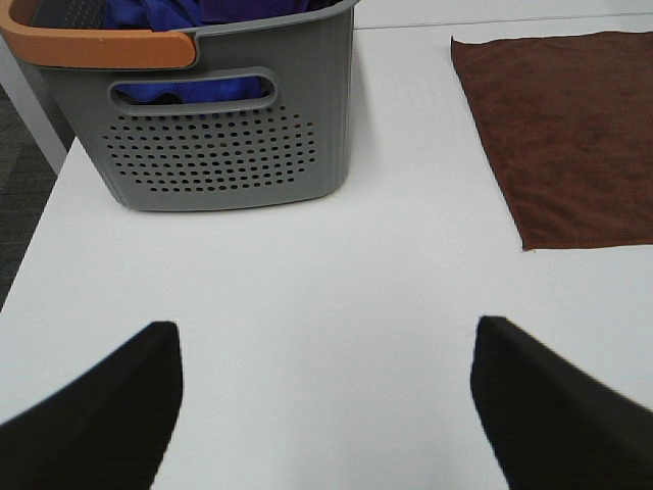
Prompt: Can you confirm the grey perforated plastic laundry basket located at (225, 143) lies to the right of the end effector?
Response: No

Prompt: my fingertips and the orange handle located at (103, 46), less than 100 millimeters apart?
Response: No

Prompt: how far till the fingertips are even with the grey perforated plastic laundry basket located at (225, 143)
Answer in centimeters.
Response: 30.3 centimeters

